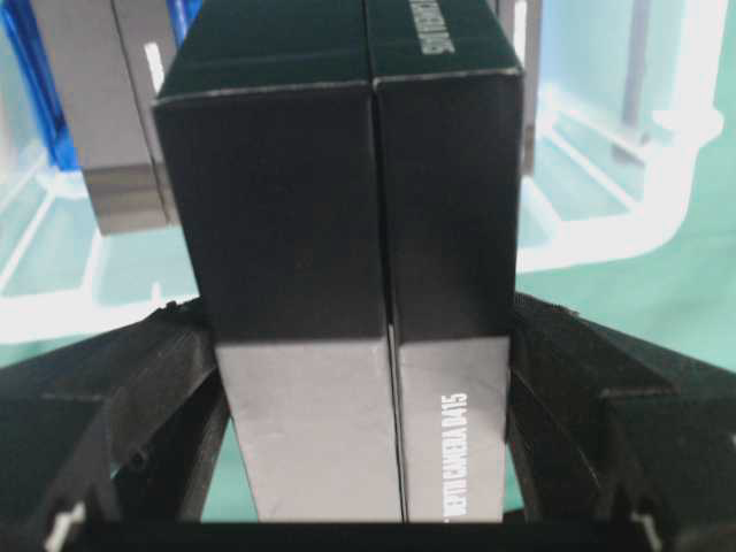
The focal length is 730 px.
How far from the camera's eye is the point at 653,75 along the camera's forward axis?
12.77 inches

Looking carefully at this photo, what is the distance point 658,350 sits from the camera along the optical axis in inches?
4.36

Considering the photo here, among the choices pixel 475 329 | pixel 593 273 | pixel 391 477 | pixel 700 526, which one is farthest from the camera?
pixel 593 273

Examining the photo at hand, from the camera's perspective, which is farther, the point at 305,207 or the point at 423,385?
the point at 423,385

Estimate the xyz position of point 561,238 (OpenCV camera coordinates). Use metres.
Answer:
(0.094, -0.015, 0.337)

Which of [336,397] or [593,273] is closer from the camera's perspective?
[336,397]

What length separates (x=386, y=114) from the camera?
0.105 metres

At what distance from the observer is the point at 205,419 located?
0.138 metres

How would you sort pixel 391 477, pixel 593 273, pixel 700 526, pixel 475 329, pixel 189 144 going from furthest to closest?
pixel 593 273 > pixel 391 477 > pixel 475 329 > pixel 189 144 > pixel 700 526

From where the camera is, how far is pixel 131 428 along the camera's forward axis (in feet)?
0.345

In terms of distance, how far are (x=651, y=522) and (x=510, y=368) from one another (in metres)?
0.055

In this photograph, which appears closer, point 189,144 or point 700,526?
point 700,526

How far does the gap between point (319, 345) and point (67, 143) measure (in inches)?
12.53

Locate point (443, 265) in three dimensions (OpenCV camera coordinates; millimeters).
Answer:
(14, -1, 120)

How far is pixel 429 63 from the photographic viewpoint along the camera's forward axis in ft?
0.344

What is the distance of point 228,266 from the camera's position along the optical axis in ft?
0.390

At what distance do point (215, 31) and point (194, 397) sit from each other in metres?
0.067

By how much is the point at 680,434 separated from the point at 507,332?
0.144 ft

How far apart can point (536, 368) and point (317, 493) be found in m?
0.055

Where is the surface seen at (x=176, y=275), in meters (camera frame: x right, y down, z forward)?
(-0.080, 0.002, 0.323)

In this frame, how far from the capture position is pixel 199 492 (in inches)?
5.38

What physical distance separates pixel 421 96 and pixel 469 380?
0.056 m

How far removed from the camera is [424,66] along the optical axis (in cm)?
10.4
